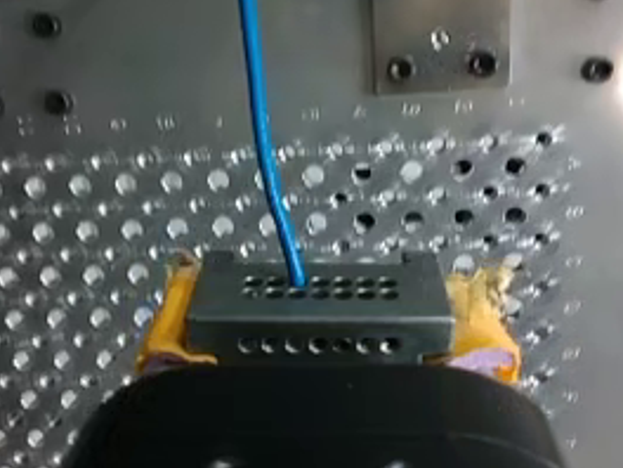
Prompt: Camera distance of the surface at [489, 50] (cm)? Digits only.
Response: 26.6

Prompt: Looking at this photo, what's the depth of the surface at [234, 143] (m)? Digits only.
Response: 0.292

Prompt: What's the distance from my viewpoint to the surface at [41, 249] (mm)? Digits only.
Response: 314

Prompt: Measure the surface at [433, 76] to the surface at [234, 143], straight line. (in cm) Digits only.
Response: 8.4

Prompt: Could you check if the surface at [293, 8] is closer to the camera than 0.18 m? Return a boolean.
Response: false

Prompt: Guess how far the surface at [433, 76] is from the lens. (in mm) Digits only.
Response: 272

